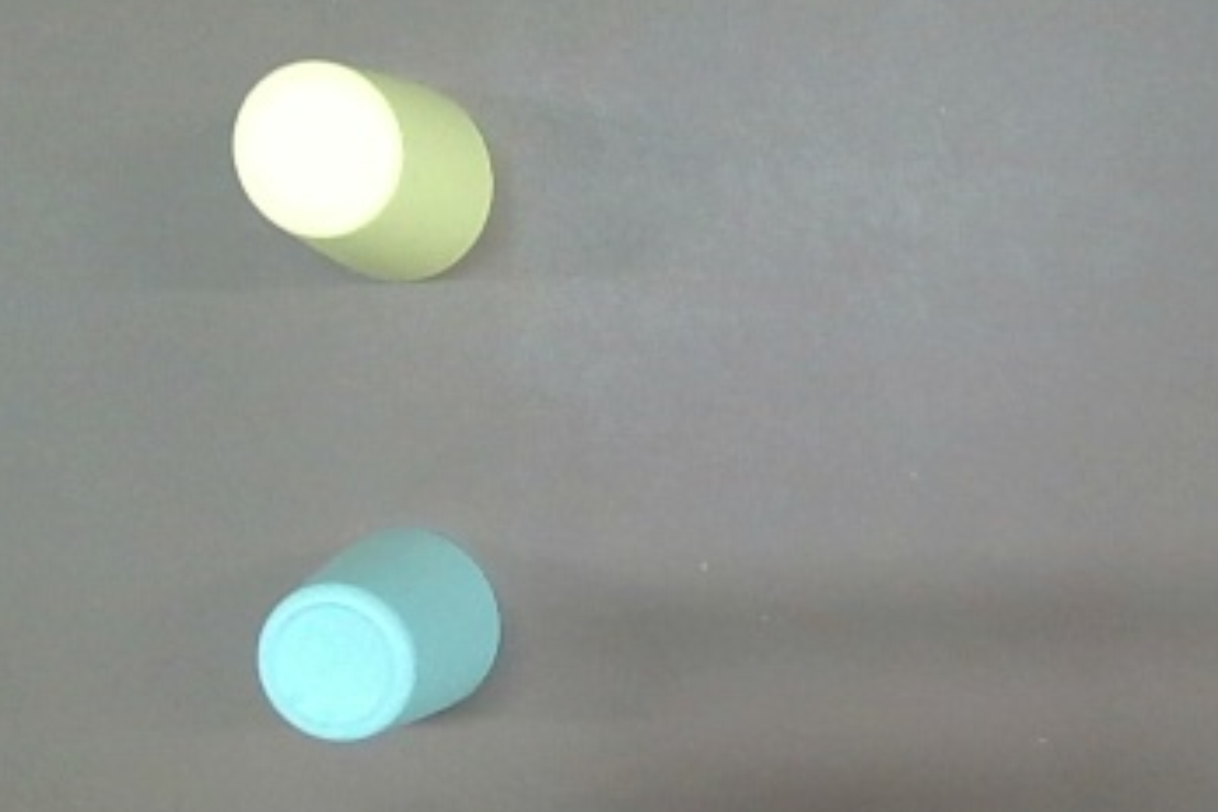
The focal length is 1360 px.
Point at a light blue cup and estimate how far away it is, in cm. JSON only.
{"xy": [390, 635], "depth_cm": 46.8}
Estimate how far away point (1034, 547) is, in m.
0.542
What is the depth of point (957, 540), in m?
0.542
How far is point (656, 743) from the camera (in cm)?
55.9
